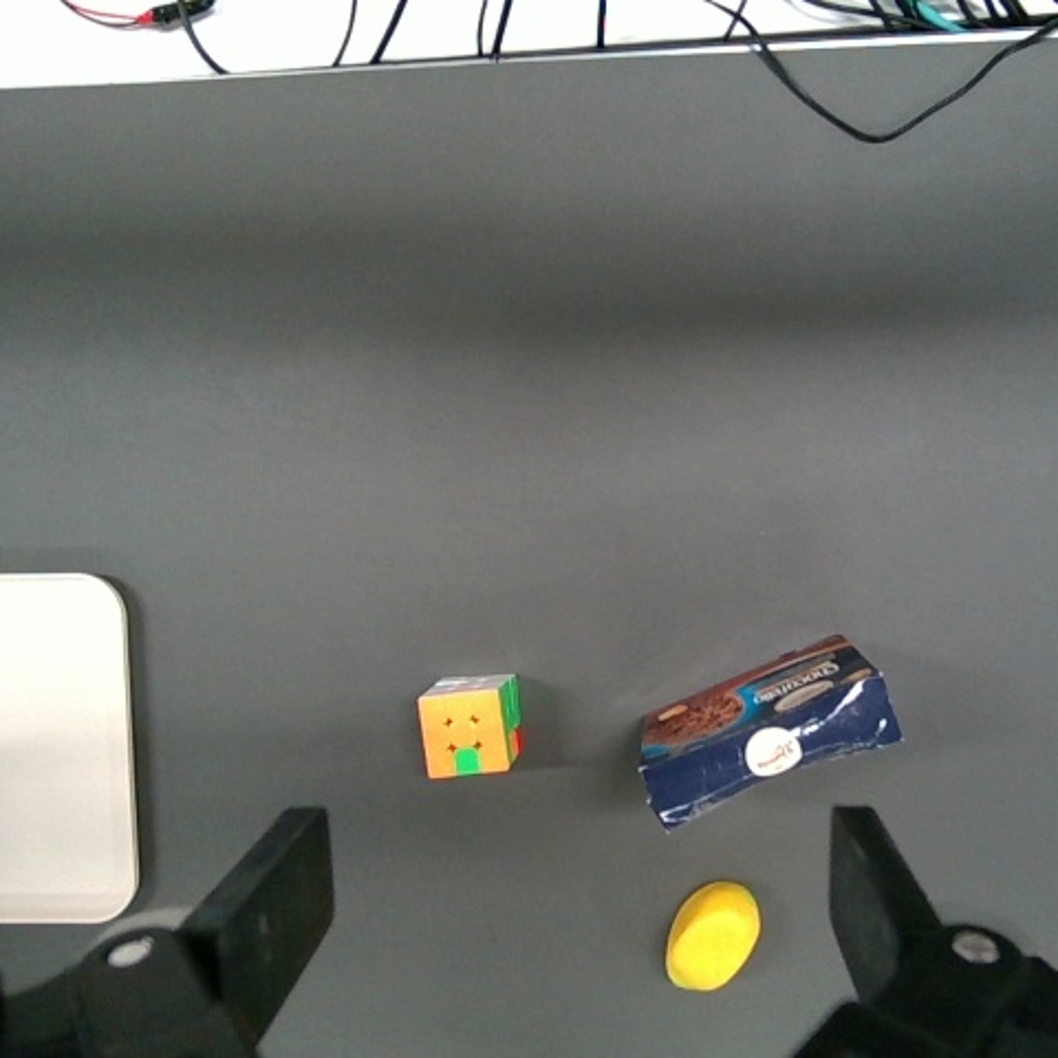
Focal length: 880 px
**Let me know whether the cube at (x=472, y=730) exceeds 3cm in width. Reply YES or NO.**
YES.

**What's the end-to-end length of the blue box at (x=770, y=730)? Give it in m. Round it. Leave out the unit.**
0.16

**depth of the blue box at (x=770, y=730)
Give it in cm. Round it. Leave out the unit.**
53

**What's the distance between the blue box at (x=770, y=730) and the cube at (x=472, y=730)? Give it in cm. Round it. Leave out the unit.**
19

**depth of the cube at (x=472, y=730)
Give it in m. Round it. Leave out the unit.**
0.57

